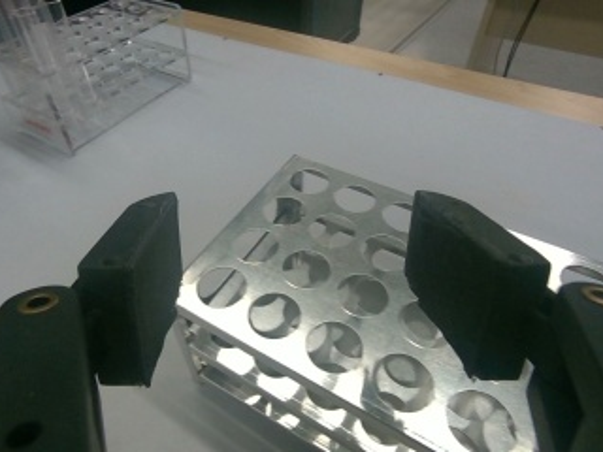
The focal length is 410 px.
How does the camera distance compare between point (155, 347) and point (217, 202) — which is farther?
point (217, 202)

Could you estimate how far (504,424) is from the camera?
122mm

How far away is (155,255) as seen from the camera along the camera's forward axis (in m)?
0.08

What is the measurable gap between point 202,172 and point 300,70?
0.624 feet

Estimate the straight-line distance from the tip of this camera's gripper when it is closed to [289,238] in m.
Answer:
0.06

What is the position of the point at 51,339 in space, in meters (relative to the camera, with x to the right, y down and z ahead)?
(-0.038, 0.017, 0.059)

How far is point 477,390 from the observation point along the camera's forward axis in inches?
5.03

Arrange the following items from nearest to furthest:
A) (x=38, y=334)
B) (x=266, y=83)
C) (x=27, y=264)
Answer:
1. (x=38, y=334)
2. (x=27, y=264)
3. (x=266, y=83)

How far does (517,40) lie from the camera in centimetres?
132.6

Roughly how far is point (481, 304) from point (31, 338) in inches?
3.10

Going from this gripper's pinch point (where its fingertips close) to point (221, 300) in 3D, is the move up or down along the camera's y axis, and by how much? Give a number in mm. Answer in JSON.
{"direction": "down", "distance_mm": 19}

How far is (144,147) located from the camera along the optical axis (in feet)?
1.09

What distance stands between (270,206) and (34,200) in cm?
20.5

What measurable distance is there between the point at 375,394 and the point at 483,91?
417 millimetres

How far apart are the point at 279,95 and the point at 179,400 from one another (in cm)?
29.9

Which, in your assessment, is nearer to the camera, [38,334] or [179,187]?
[38,334]

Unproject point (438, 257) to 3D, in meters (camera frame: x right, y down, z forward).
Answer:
(0.030, 0.007, 0.095)

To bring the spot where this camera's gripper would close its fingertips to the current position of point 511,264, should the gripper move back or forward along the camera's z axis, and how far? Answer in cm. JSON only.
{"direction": "back", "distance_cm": 3.7}

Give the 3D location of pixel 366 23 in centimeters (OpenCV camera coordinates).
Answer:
(36.1, -114.8, 235.4)

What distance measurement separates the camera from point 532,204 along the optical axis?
300 mm

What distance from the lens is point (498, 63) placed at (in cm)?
142.4

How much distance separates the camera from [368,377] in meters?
0.13

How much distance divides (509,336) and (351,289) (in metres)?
0.08

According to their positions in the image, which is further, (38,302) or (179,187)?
(179,187)

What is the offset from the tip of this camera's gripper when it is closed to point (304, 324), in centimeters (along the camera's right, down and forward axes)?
(0.2, 2.5, 2.9)

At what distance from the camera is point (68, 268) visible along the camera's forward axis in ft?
0.80

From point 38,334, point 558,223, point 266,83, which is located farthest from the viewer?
point 266,83
